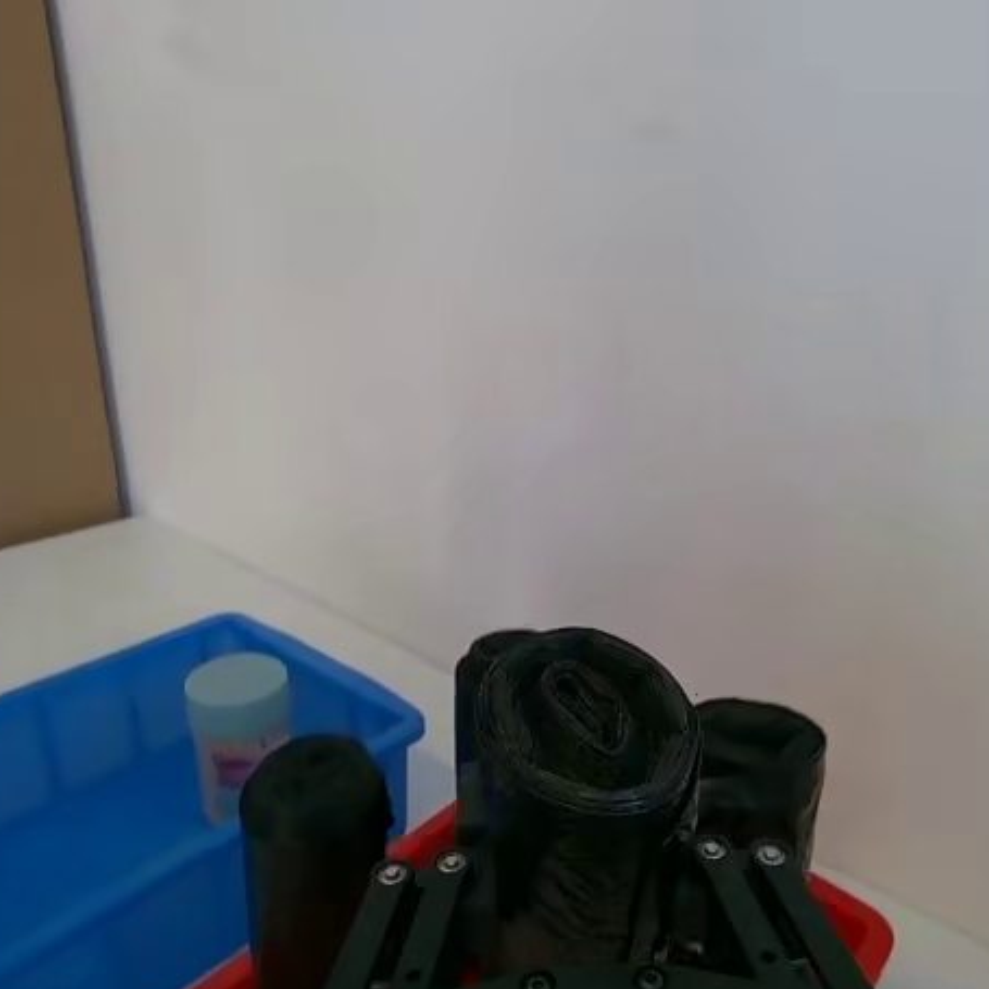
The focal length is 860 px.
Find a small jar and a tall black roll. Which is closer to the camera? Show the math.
Small jar: at (238, 694), depth ≈ 41.7 cm
Tall black roll: at (585, 727), depth ≈ 14.4 cm
Compare the depths: 14.4 < 41.7
Answer: tall black roll
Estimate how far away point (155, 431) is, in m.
0.78
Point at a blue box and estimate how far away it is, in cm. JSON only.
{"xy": [53, 885], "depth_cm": 40.5}
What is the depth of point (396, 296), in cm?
53.8
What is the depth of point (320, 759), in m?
0.24
